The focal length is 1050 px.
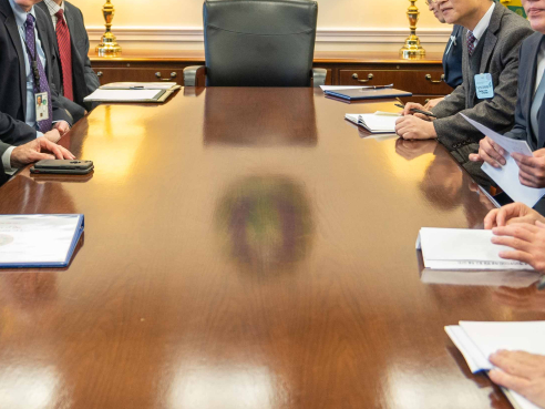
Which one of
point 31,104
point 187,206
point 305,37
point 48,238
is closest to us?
point 48,238

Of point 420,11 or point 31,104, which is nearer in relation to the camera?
point 31,104

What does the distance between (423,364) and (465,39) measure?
402 cm

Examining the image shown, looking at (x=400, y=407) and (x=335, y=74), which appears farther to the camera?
(x=335, y=74)

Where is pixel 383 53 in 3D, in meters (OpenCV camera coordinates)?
(0.80, -1.11, 7.93)

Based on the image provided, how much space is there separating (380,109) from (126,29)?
3537 mm

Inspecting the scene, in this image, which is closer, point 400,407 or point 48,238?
point 400,407

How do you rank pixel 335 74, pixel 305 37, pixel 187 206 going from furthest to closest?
pixel 335 74 → pixel 305 37 → pixel 187 206

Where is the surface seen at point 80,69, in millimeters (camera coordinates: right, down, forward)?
(-1076, -759, 5802)

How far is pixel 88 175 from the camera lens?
2783 millimetres

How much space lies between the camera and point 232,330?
1463 millimetres

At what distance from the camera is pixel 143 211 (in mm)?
2295

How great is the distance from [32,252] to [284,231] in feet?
1.74

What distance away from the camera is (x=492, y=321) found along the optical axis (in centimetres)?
153

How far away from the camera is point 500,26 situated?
4.69 m

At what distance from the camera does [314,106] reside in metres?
4.72

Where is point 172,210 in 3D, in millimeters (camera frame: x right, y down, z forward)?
(-224, 12, 2320)

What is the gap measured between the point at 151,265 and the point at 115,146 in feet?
5.28

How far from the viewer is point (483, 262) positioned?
186 centimetres

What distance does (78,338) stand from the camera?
1409 mm

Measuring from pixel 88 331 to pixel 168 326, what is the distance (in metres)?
0.12

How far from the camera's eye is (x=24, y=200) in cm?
242

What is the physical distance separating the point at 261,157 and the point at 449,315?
1616 millimetres
